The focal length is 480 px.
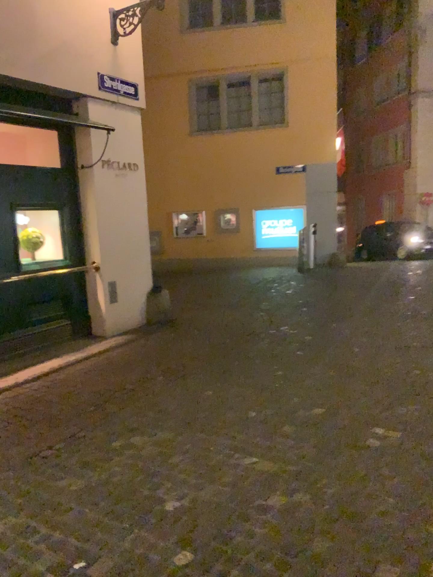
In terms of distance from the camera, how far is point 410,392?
3.86 m

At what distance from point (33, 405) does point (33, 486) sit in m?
1.37

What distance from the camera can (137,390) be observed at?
4.37 metres

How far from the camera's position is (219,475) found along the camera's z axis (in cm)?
282

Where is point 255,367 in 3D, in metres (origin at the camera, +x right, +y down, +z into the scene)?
(0.39, 0.85, 4.78)

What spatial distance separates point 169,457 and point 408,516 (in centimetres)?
143

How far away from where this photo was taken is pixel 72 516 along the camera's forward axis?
100 inches

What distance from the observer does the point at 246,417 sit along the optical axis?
3631 mm

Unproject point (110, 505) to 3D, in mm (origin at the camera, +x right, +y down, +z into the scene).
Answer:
(-568, 1206, 2609)

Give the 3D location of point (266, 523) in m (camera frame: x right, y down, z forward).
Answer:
(0.25, 1.19, 2.37)

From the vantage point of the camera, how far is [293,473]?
2.79 m

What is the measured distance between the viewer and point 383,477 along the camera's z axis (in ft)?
8.87

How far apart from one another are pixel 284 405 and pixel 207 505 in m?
1.39

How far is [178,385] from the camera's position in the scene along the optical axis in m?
4.43

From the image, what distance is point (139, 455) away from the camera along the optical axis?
124 inches
